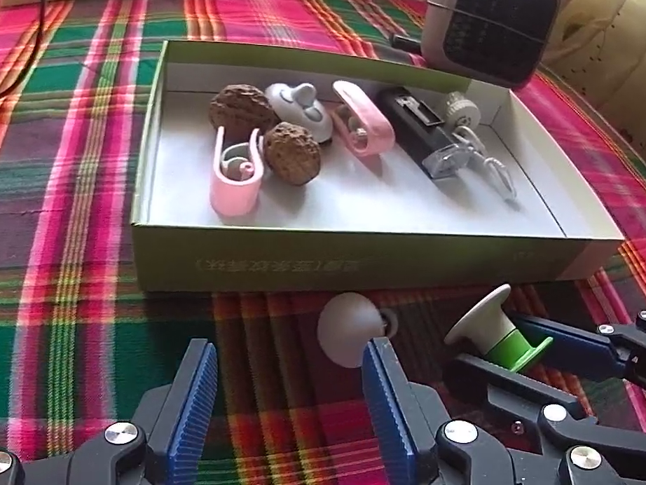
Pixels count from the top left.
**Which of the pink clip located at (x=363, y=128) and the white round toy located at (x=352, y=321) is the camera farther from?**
It would be the pink clip.

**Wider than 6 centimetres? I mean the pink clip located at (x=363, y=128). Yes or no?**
No.

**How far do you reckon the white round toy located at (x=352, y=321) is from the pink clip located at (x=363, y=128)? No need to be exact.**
My estimate is 0.12 metres.

